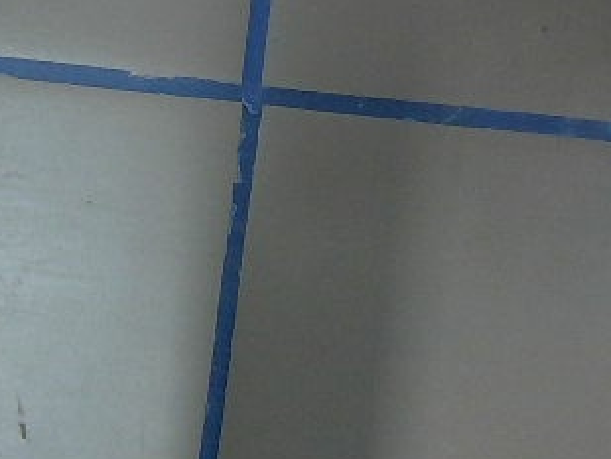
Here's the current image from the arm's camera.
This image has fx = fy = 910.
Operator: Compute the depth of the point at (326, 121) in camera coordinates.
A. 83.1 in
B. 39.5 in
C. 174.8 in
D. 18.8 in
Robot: D
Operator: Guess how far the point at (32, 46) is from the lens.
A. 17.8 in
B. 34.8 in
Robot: A
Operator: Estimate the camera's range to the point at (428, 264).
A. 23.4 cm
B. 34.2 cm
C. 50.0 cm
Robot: C
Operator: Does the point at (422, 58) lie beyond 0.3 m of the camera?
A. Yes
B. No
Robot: A
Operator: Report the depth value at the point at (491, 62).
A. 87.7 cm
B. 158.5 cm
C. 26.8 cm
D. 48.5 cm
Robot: D
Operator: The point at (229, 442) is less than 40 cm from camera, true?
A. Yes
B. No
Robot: B
